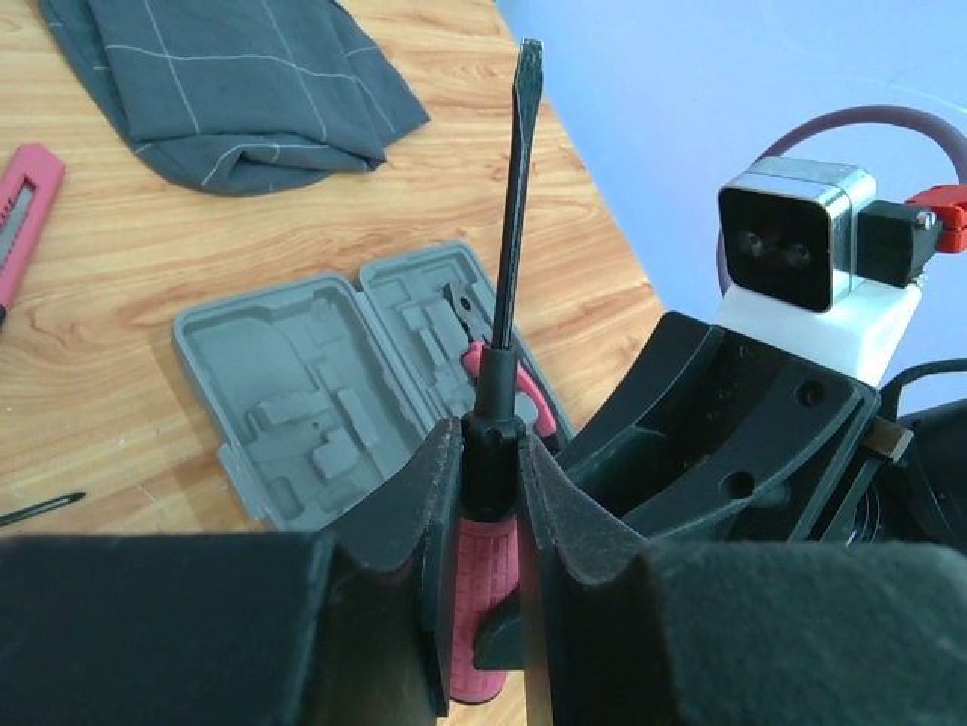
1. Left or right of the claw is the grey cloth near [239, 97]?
Left
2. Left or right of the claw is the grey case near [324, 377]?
Left
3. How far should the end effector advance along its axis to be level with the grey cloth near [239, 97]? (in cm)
Around 30.8cm
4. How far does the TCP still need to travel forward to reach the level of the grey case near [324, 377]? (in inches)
Around 6.1in
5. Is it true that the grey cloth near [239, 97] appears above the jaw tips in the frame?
Yes
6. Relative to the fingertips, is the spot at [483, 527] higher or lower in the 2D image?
Lower
